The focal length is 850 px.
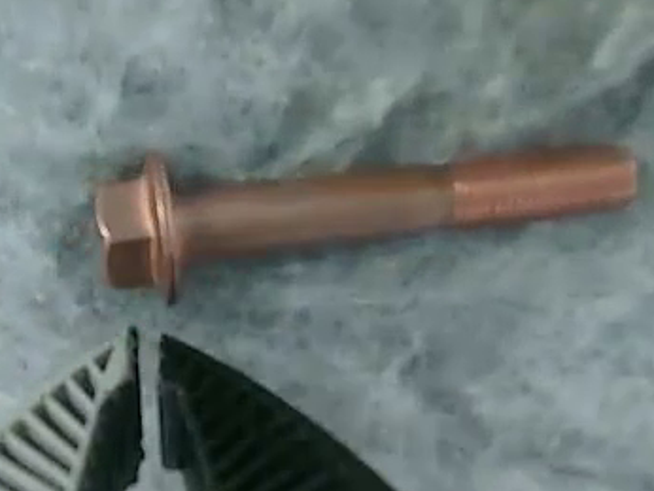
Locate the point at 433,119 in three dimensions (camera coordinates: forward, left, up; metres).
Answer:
(0.121, -0.015, 0.017)

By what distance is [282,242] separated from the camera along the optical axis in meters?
0.115

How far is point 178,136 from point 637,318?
0.243ft

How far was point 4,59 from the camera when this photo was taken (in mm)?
111

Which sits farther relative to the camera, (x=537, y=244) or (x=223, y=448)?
(x=537, y=244)

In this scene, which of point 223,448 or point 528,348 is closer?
point 223,448

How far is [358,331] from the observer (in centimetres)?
12.9

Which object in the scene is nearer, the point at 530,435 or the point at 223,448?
the point at 223,448

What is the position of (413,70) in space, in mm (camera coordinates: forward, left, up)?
(119, -12, 24)

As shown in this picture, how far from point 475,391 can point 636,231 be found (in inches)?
1.31

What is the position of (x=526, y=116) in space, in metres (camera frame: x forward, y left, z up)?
(0.123, -0.027, 0.018)

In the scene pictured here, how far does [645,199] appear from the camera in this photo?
0.129m

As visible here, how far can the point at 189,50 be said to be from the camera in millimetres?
114

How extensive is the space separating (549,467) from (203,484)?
0.211 ft

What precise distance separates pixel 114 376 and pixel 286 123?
4.2cm

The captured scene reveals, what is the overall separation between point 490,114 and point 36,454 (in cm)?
7.5

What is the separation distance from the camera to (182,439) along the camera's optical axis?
4.30 inches

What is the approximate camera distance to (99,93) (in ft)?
0.374

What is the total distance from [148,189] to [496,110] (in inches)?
1.95

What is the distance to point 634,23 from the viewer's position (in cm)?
12.2

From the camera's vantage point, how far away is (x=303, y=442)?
101 millimetres
